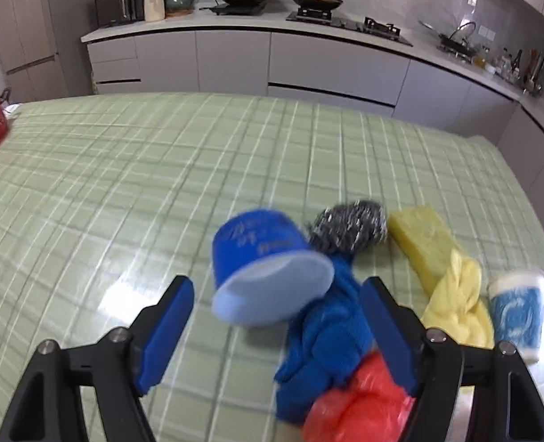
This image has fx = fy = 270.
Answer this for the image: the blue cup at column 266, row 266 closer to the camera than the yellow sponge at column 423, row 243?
yes
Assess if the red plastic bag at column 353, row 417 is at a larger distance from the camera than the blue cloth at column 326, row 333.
no
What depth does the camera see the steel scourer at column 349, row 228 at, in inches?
The camera is 8.7 inches from the steel scourer at column 349, row 228.
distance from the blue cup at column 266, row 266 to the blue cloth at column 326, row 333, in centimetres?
My estimate is 6.2 centimetres.
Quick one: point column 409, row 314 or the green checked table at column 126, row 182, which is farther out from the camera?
The green checked table at column 126, row 182 is further away.
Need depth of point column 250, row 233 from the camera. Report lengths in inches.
It's roughly 6.6 inches from the lens.
